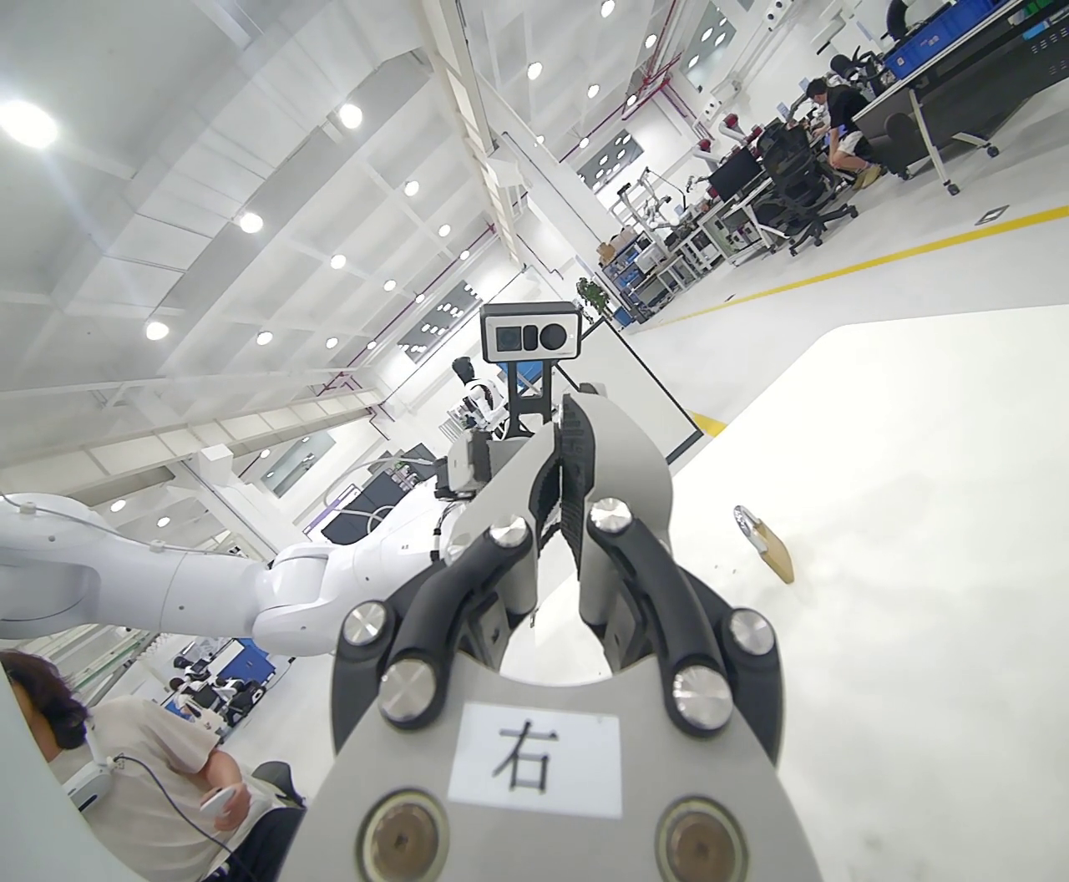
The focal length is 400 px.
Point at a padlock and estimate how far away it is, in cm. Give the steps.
Location: (763, 544)
Opposite edges: (735, 507), (794, 576)
Size in the image = sqrt((794 - 735)^2 + (576 - 507)^2) = 91 px
Real size: about 6.6 cm
Distance = focal length * real size / size in the image = 400 * 6.6 / 91 = 29.0 cm
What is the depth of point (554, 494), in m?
0.120
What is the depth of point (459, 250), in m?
5.868
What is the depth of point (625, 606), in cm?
8.1
